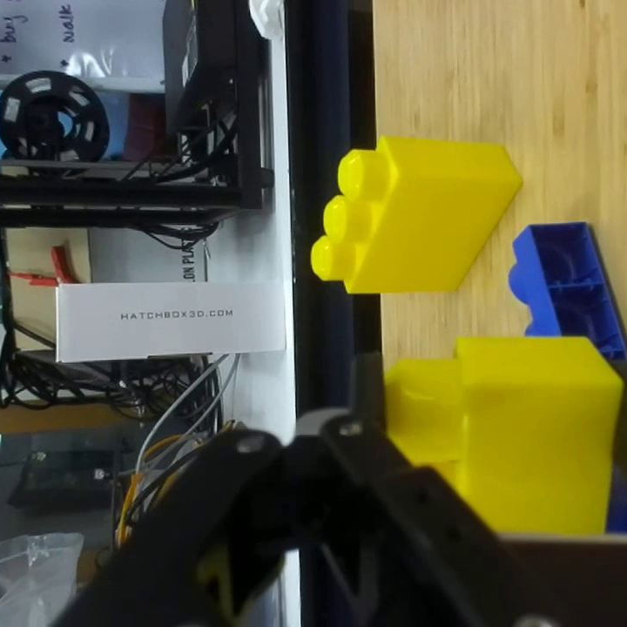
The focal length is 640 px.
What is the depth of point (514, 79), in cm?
36.5
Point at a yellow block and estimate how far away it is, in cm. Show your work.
Pixel: (415, 210)
Edges: (325, 211), (496, 224)
Apparent size = √((496 - 325)² + (224 - 211)²) = 171 px
True size ≈ 10.3 cm
Distance from the camera = focal length · true size / apparent size = 640 · 10.3 / 171 = 38.5 cm
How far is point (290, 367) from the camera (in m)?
0.670
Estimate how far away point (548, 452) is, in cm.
15.3
